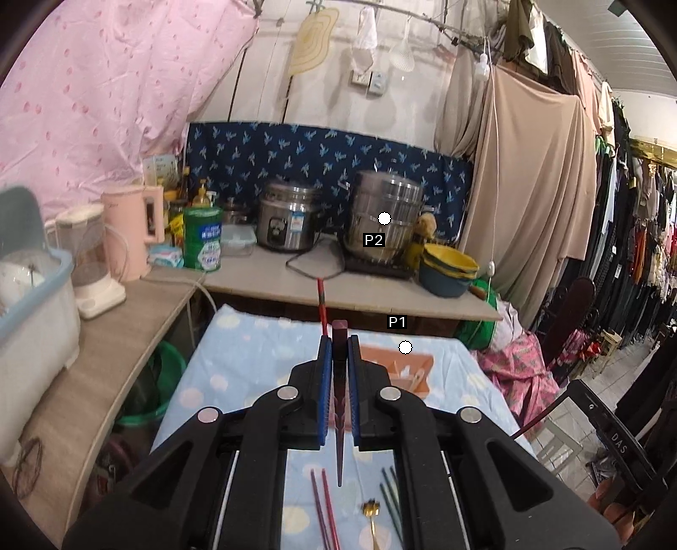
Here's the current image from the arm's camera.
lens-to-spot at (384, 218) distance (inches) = 34.6
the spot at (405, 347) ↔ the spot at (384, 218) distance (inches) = 17.7
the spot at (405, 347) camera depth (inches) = 25.3
